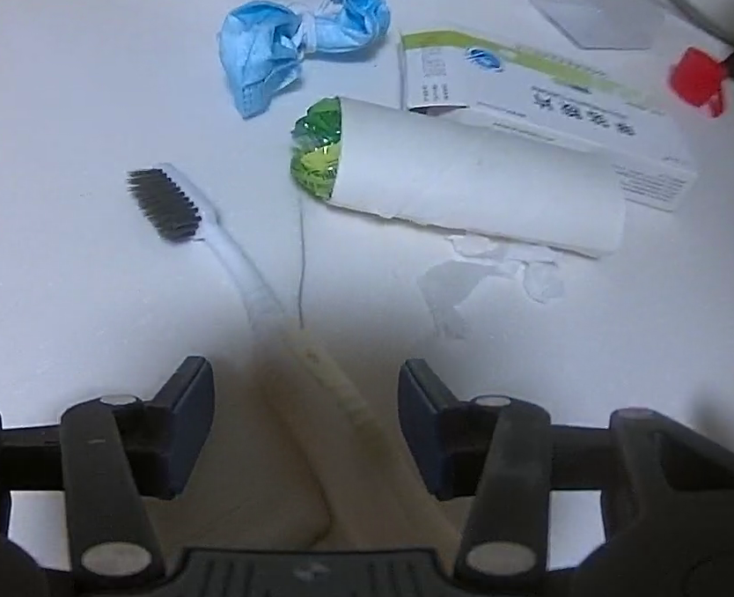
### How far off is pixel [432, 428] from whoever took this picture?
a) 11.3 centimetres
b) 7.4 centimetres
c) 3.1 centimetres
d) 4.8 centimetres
a

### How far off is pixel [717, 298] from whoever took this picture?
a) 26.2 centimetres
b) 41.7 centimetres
a

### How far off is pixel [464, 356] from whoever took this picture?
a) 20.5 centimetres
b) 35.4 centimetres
a

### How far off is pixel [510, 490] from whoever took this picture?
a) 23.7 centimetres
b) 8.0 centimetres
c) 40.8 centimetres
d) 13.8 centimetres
b

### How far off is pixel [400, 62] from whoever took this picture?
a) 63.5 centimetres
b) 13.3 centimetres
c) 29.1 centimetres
c

